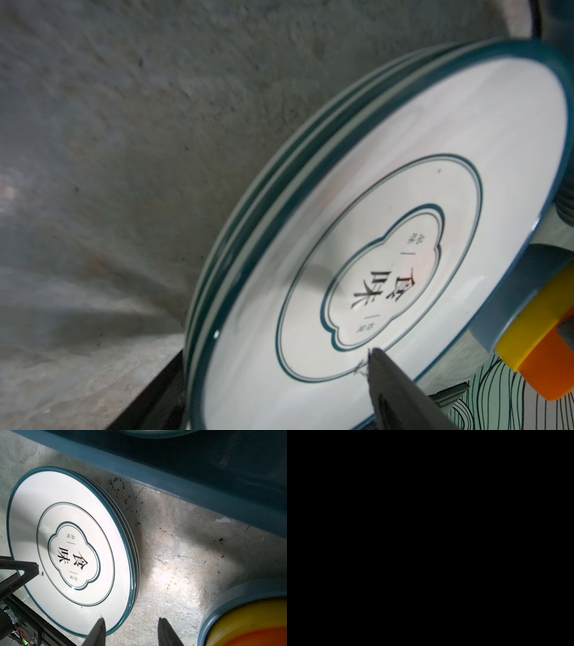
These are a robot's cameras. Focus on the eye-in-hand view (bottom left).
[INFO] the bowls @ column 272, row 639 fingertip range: 7 cm
